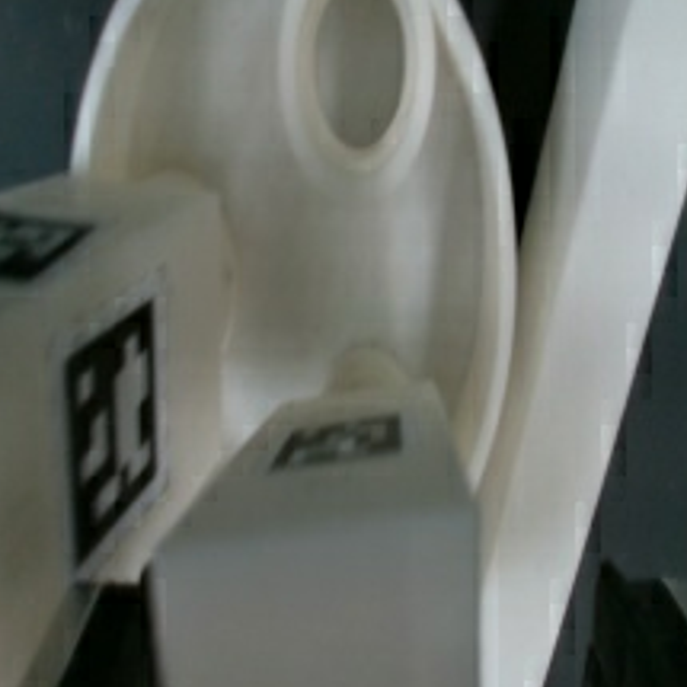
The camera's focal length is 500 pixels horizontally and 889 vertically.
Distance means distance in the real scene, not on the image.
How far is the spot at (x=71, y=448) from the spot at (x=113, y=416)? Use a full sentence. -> Measured in 3D, the distance from the spot at (x=71, y=448) to the spot at (x=113, y=416) is 0.9 centimeters.
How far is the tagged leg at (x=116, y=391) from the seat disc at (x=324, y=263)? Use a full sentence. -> Measured in 3D, the distance from the tagged leg at (x=116, y=391) to the seat disc at (x=324, y=263) is 6.1 centimeters.
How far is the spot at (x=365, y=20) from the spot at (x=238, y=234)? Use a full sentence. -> Measured in 3D, the distance from the spot at (x=365, y=20) to the spot at (x=238, y=234) is 4.5 centimeters.
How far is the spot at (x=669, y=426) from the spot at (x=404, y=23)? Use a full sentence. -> Measured in 3D, the distance from the spot at (x=669, y=426) to the spot at (x=404, y=23) is 9.9 centimeters.
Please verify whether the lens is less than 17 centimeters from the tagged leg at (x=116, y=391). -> yep
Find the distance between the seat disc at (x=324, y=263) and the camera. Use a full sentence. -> The estimated depth of the seat disc at (x=324, y=263) from the camera is 13.5 centimeters.
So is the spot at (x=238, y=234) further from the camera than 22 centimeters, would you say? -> nope
